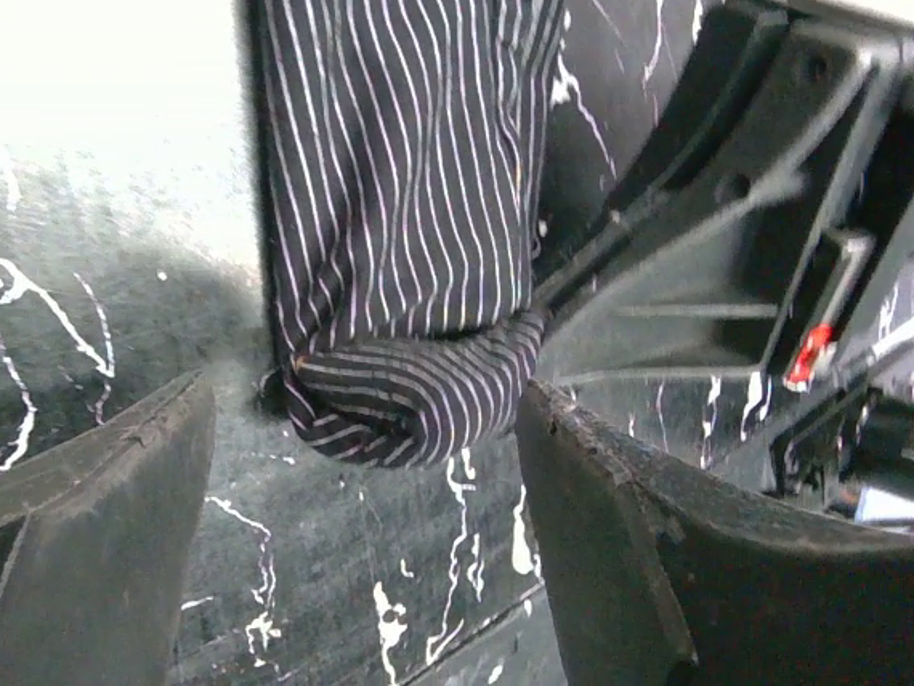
The black striped underwear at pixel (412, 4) sits on which side of the fingers, left or right?
[A] left
[B] right
Answer: B
Is the gripper going to be short of the black striped underwear even after moving 30 centimeters in the direction it points?
[A] Yes
[B] No
Answer: B
